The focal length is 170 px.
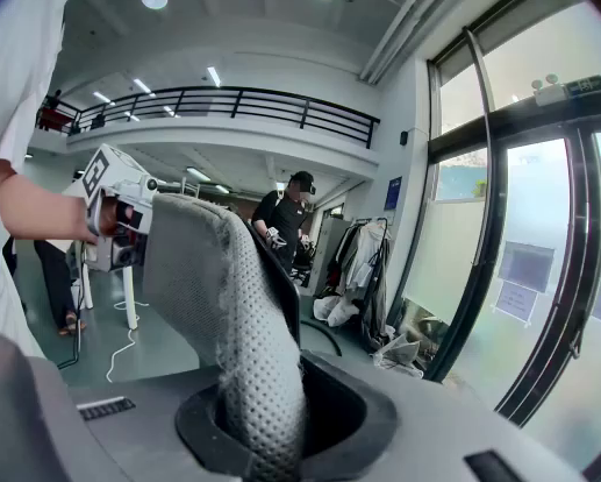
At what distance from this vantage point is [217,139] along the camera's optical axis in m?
2.590

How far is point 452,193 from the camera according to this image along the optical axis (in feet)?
5.222

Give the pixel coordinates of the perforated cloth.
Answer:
(250, 394)

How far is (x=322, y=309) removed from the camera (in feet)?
7.164

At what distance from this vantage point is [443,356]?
3.661ft

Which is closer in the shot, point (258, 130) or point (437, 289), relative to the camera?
point (437, 289)

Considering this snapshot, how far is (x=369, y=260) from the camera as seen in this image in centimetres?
197.1

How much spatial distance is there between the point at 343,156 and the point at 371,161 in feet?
1.554

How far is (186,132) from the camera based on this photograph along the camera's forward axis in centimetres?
250.3

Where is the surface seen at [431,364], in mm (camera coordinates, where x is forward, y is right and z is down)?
(1184, 1251, 1120)

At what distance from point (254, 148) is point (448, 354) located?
3590 millimetres

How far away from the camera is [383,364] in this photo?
139.8 cm

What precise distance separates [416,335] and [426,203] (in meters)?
1.588

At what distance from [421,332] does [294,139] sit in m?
3.197

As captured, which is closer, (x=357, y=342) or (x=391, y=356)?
(x=391, y=356)

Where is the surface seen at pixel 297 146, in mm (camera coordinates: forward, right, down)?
(2714, -49, -1543)

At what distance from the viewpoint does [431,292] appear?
158.7cm

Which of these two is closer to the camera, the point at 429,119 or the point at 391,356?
the point at 391,356
